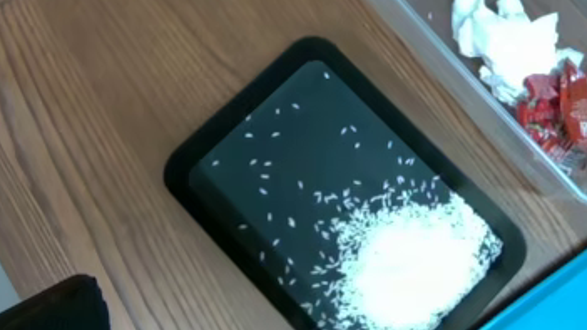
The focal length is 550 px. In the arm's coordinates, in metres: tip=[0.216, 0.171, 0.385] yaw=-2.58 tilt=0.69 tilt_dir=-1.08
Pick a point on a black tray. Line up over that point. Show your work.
Black tray: pixel (213, 186)
Where the gripper would land: (335, 253)
Gap right in the image ≈ -0.110 m
Gap up in the image ≈ 0.056 m
Image right, in the arm's axes = (cos(yaw), sin(yaw)) = (cos(-2.58), sin(-2.58)) = (-0.846, -0.533)
Image up, in the arm's axes = (-sin(yaw), cos(yaw)) = (0.533, -0.846)
Move = gap right · image right + gap up · image up = -0.110 · (-0.846, -0.533) + 0.056 · (0.533, -0.846) = (0.123, 0.011) m
Target = tip + move = (0.216, 0.171) + (0.123, 0.011) = (0.339, 0.182) m
Length of the move = √(0.123² + 0.011²) = 0.123 m
Already lined up (within 0.02 m)? 0.123 ≥ 0.02, so no
